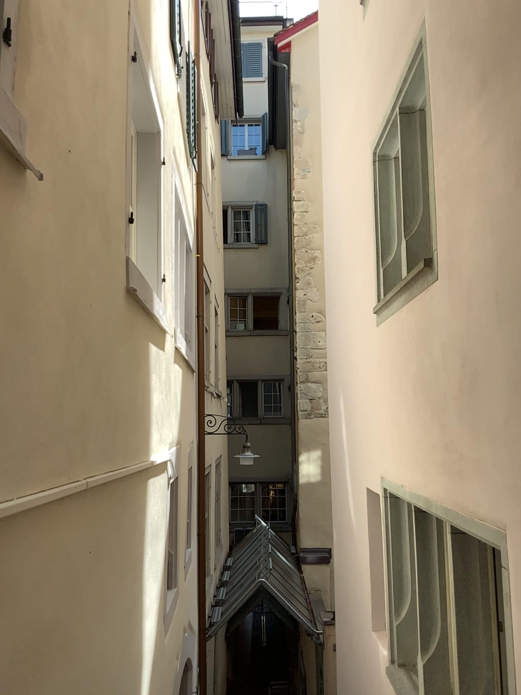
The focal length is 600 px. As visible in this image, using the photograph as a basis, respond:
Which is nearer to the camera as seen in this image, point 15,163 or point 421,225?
point 15,163

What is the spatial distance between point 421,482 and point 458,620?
0.74 m

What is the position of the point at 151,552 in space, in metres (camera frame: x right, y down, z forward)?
(-0.64, 1.19, 3.52)

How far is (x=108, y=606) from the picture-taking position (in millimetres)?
2611

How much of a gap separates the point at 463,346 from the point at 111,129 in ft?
6.13

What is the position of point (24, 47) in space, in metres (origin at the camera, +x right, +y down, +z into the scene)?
(-0.68, -0.86, 1.72)

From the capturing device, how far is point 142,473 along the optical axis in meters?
3.38

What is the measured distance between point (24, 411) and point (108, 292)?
3.46 ft

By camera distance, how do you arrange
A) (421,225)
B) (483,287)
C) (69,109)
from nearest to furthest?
1. (69,109)
2. (483,287)
3. (421,225)

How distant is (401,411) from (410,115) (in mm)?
1908

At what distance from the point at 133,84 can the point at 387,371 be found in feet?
8.97

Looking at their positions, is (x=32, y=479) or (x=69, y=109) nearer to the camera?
(x=32, y=479)

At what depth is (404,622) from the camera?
4.37m

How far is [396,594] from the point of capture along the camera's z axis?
4625mm

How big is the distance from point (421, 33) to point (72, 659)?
11.1ft

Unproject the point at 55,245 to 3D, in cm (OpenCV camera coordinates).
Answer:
(-68, -34, 197)

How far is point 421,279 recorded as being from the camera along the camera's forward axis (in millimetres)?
3445

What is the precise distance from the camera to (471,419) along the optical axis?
262 centimetres

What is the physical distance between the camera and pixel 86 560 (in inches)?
89.4

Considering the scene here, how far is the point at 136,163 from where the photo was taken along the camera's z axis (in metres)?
4.38

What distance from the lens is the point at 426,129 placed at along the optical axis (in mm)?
3222

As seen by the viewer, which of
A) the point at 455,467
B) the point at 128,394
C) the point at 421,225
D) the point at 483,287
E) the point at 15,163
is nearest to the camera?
the point at 15,163

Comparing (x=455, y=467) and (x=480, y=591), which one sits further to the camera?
(x=455, y=467)
